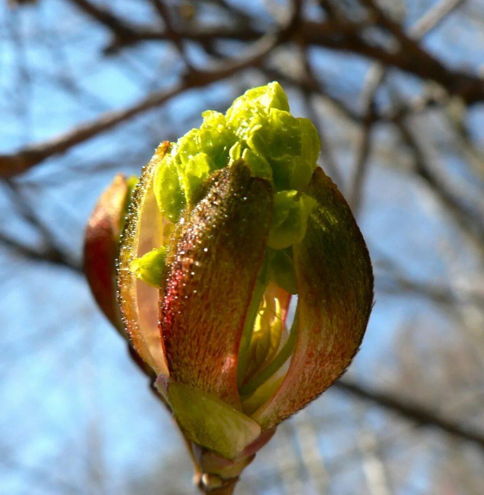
**how long is the reddish bud scale at column 213, row 279 actually, not in the image
Use centimetres.**
1.3 cm.

**Hey, how wide's the bud at column 243, row 278? Use centimetres.**
1.5 cm.

**What's the depth to the reddish bud scale at column 213, row 279? Use centimetres.**
5.2 cm.

**How long is the bud at column 243, row 278 please? Use centimetres.**
2.4 cm.

